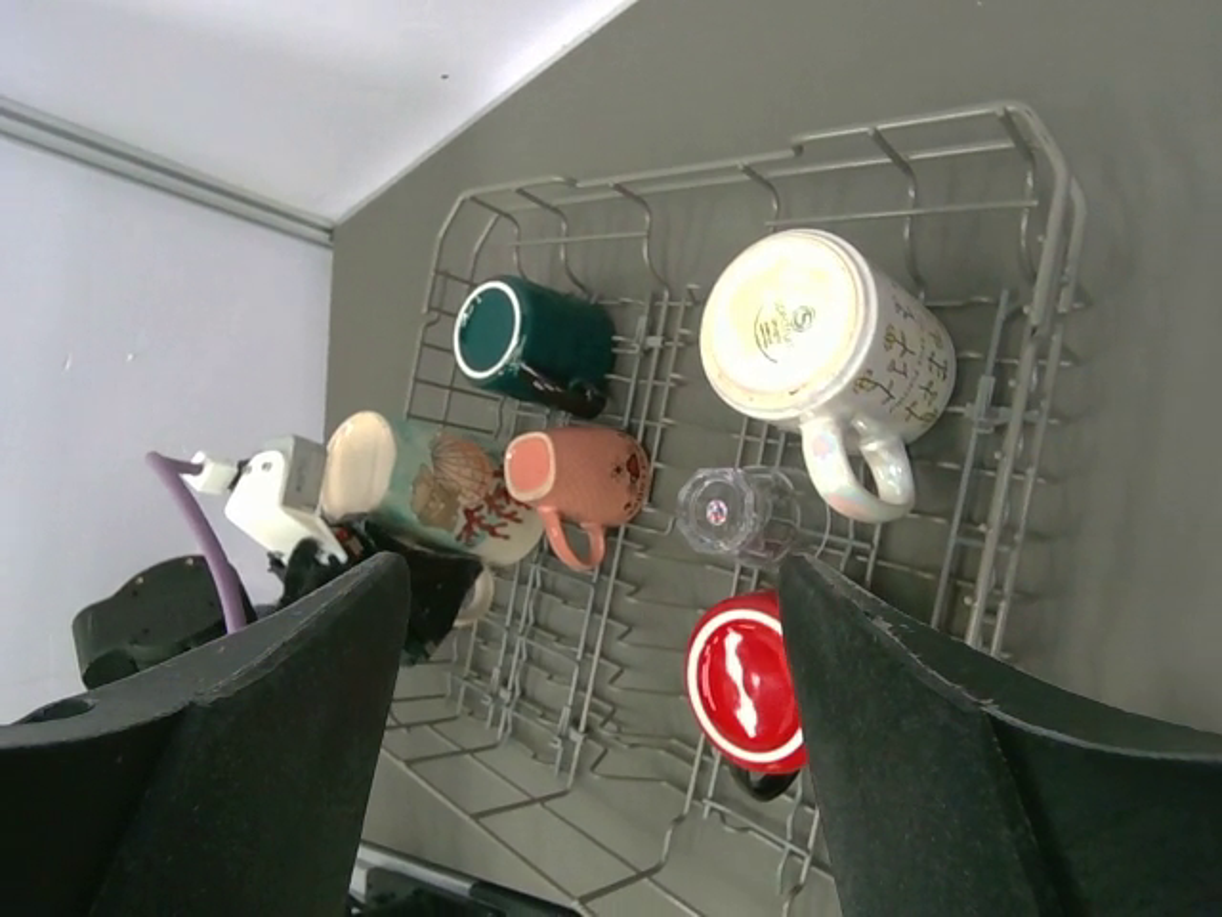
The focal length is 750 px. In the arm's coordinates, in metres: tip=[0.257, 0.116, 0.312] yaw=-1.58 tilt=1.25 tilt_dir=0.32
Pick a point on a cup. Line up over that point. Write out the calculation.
Cup: at (821, 348)
Where the gripper would land: (1000, 615)
Error right in the picture ≈ -0.031 m
Error up in the picture ≈ 0.108 m
Picture right, in the arm's axes = (cos(yaw), sin(yaw)) = (cos(-1.58), sin(-1.58)) = (-0.009, -1.000)
Picture up, in the arm's axes = (-sin(yaw), cos(yaw)) = (1.000, -0.009)
Move = error right × picture right + error up × picture up = -0.031 × (-0.009, -1.000) + 0.108 × (1.000, -0.009) = (0.108, 0.030) m
Target = tip + move = (0.257, 0.116) + (0.108, 0.030) = (0.365, 0.146) m
Length of the move = √(0.108² + 0.030²) = 0.112 m
Already lined up (within 0.02 m)? 0.112 ≥ 0.02, so no
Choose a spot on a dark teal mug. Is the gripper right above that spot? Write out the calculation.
Dark teal mug: at (531, 342)
Where the gripper would land: (1000, 615)
Error right in the picture ≈ -0.259 m
Error up in the picture ≈ 0.186 m
Picture right, in the arm's axes = (cos(yaw), sin(yaw)) = (cos(-1.58), sin(-1.58)) = (-0.009, -1.000)
Picture up, in the arm's axes = (-sin(yaw), cos(yaw)) = (1.000, -0.009)
Move = error right × picture right + error up × picture up = -0.259 × (-0.009, -1.000) + 0.186 × (1.000, -0.009) = (0.188, 0.257) m
Target = tip + move = (0.257, 0.116) + (0.188, 0.257) = (0.445, 0.373) m
Length of the move = √(0.188² + 0.257²) = 0.318 m
Lined up (within 0.02 m)? 0.318 ≥ 0.02, so no
